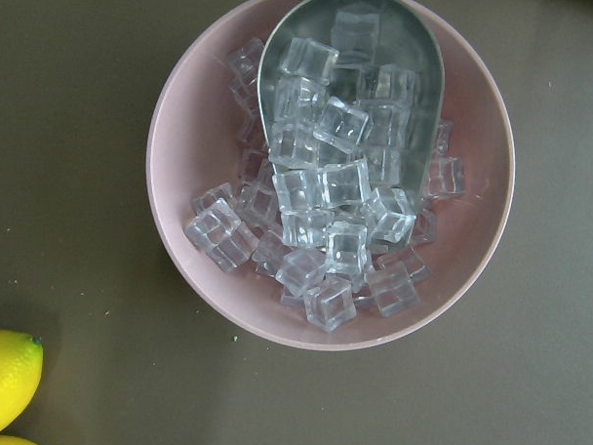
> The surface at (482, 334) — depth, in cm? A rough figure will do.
34 cm
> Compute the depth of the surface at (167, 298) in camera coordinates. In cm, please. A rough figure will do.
34 cm
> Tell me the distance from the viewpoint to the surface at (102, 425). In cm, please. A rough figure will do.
34 cm
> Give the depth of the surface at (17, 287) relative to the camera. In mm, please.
338 mm
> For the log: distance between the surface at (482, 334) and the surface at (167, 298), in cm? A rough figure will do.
24 cm
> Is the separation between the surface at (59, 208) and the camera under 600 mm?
yep
